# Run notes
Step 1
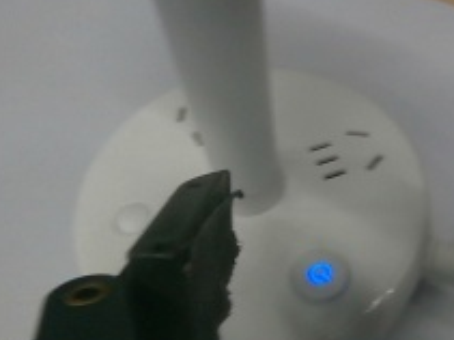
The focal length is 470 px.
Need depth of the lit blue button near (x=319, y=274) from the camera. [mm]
130

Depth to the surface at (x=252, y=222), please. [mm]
146

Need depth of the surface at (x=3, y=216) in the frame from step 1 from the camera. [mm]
202

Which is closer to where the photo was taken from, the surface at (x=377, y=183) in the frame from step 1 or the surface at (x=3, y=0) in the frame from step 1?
surface at (x=377, y=183) in the frame from step 1

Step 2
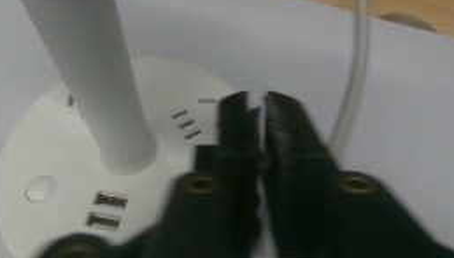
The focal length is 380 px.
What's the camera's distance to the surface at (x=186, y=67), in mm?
192

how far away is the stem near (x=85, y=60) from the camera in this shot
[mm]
106

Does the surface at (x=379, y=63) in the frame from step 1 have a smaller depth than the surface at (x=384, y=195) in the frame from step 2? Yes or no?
No

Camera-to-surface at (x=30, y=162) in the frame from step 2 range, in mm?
161

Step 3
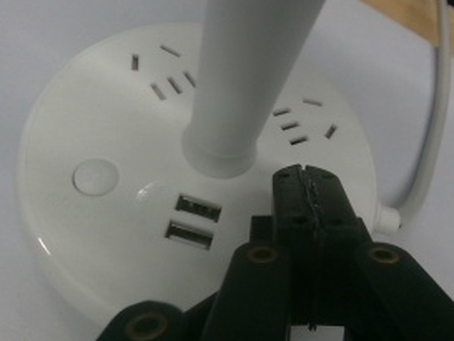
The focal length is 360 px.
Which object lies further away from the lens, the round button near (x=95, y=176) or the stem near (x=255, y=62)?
round button

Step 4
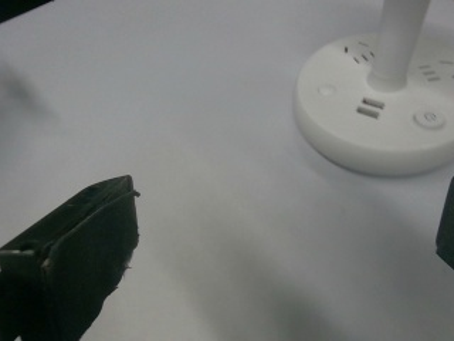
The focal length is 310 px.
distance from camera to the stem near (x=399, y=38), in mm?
157

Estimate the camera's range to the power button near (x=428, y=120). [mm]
163

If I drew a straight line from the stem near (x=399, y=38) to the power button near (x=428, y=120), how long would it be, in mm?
48

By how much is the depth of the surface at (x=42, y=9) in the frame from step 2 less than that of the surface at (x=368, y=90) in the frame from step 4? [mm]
96

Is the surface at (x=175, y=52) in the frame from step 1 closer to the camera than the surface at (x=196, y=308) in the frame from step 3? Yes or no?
No

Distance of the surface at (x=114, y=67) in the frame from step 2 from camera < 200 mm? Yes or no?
Yes

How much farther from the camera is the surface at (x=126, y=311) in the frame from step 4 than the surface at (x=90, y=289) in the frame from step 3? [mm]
77

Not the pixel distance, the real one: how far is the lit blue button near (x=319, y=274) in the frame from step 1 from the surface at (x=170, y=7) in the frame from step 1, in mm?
80

